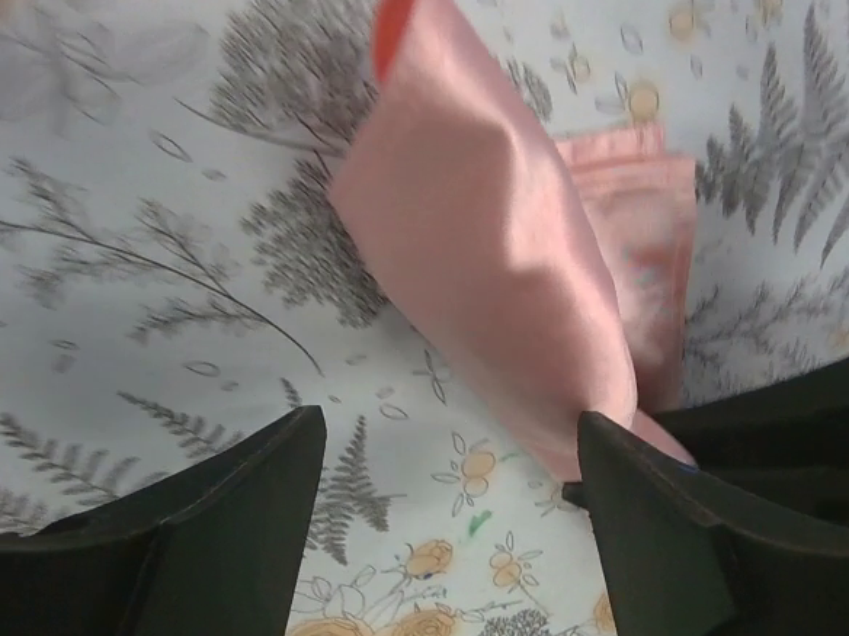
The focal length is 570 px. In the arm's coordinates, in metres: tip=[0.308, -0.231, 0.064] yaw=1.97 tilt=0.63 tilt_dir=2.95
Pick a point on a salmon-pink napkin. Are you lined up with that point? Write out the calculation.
Salmon-pink napkin: pixel (460, 204)
Where the gripper would land, going straight down: (404, 370)
Gap right in the picture ≈ 0.001 m
Gap up in the picture ≈ 0.056 m
Picture right, in the arm's axes = (cos(yaw), sin(yaw)) = (cos(1.97), sin(1.97)) = (-0.389, 0.921)
Picture up, in the arm's axes = (-sin(yaw), cos(yaw)) = (-0.921, -0.389)
Move = gap right × picture right + gap up × picture up = 0.001 × (-0.389, 0.921) + 0.056 × (-0.921, -0.389) = (-0.052, -0.021) m
Target = tip + move = (0.308, -0.231) + (-0.052, -0.021) = (0.256, -0.252) m
Distance to move = √((-0.052)² + (-0.021)²) = 0.056 m
Lined up (within 0.02 m)? 0.056 ≥ 0.02, so no
